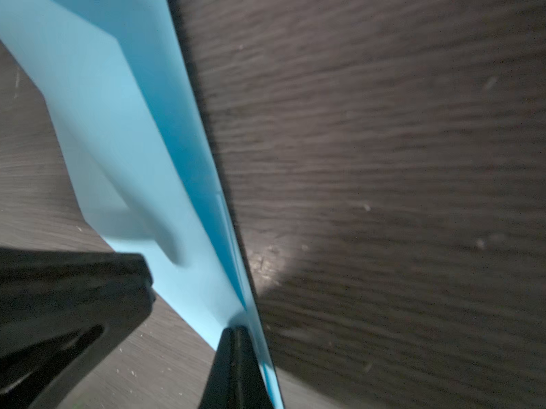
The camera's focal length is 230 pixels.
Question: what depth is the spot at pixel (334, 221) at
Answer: 6.9 centimeters

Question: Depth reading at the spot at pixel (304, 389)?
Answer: 8.9 centimeters

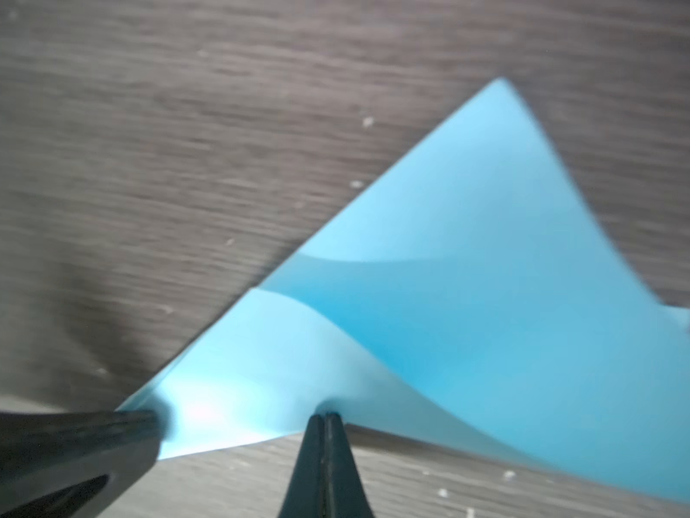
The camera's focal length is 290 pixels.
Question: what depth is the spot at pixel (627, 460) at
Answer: 8.7 centimeters

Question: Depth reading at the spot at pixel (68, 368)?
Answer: 10.0 centimeters

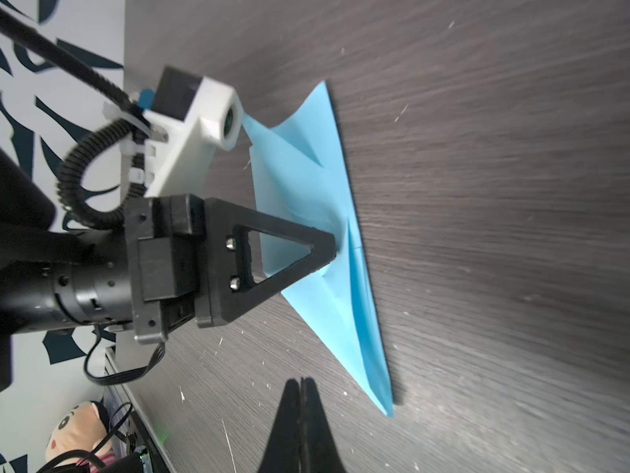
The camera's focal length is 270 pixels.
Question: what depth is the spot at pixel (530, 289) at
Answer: 11.4 centimeters

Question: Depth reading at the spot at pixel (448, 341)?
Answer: 13.4 centimeters

